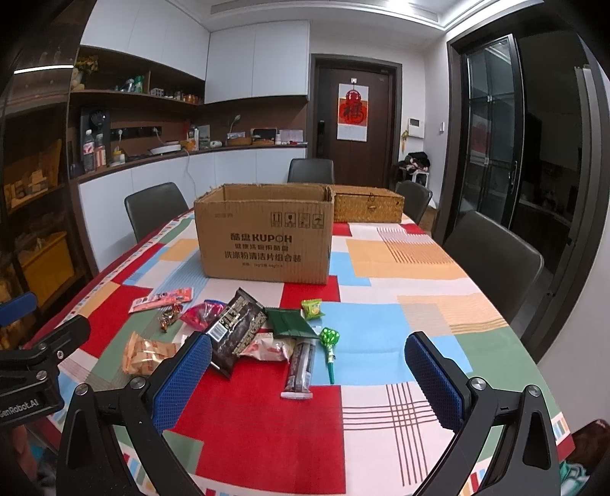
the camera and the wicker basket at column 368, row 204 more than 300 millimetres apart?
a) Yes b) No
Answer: a
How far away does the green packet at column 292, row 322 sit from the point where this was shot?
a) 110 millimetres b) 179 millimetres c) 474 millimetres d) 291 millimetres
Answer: d
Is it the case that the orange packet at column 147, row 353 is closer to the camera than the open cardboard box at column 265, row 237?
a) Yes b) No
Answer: a
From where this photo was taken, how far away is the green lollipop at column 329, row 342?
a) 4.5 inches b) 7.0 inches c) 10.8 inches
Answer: c
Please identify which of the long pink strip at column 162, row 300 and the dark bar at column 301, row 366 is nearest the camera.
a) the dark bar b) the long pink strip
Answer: a
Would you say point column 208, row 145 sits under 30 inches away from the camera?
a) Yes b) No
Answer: b
